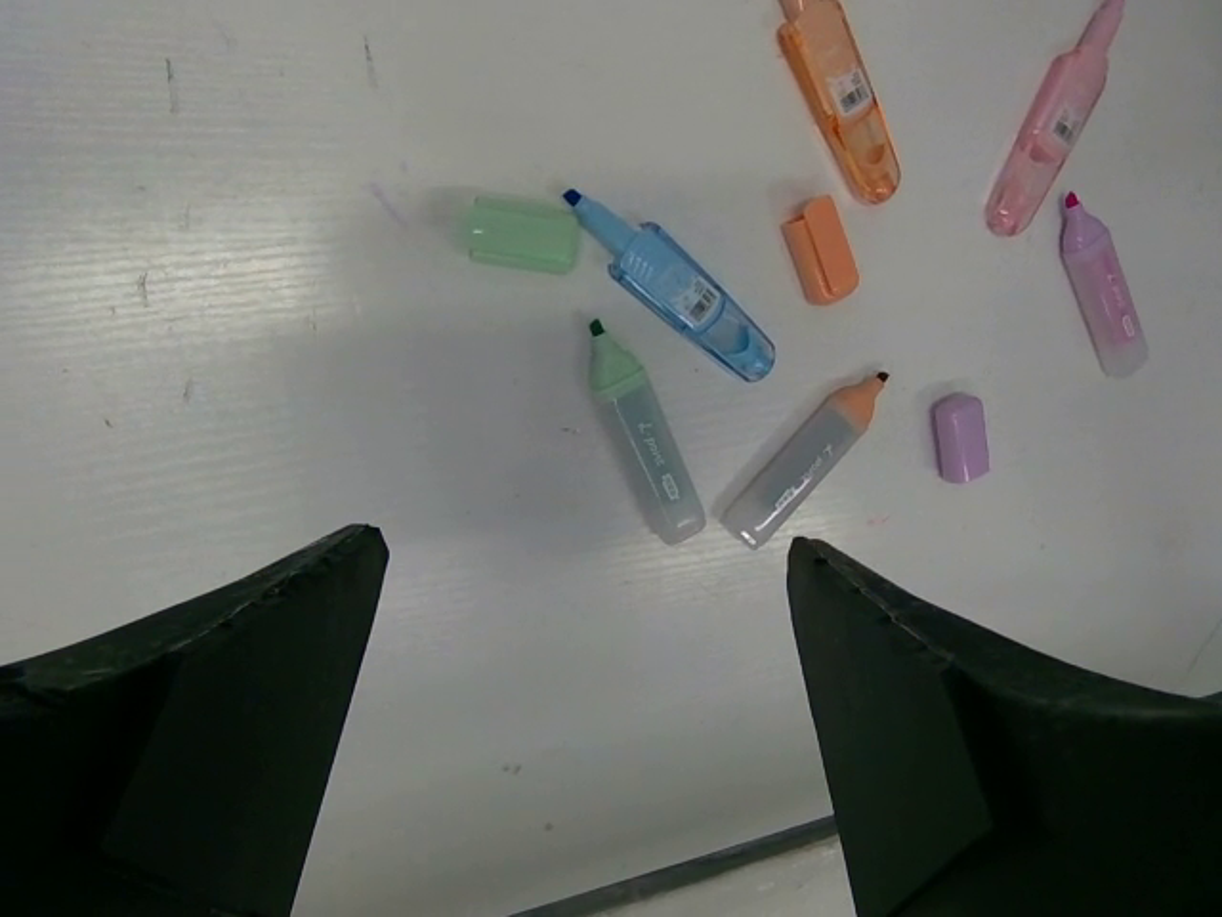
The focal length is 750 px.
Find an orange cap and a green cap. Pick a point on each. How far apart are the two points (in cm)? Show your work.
Orange cap: pixel (816, 239), depth ≈ 31.2 cm
Green cap: pixel (510, 234), depth ≈ 27.6 cm
Gap across the image ≈ 12.3 cm
Depth gap = 31.2 − 27.6 = 3.6 cm
Total distance = √(gap across the image² + depth gap²) = √(12.3² + 3.6²) = 12.8 cm
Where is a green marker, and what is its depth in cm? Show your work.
Location: (634, 419)
Edges: (594, 324), (686, 540)
Span in pixels = √((686 − 594)² + (540 − 324)²) = 235 px
Actual span ≈ 10.3 cm
Depth = focal length × actual span ÷ span in pixels = 750 × 10.3 ÷ 235 = 32.9 cm
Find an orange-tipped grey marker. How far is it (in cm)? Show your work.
Location: (837, 425)
Edges: (738, 535), (885, 372)
Span in pixels = √((885 − 738)² + (535 − 372)²) = 219 px
Actual span ≈ 10.2 cm
Depth = focal length × actual span ÷ span in pixels = 750 × 10.2 ÷ 219 = 34.9 cm
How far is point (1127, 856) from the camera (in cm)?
5.7
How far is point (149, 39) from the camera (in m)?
0.24
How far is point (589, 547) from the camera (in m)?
0.33
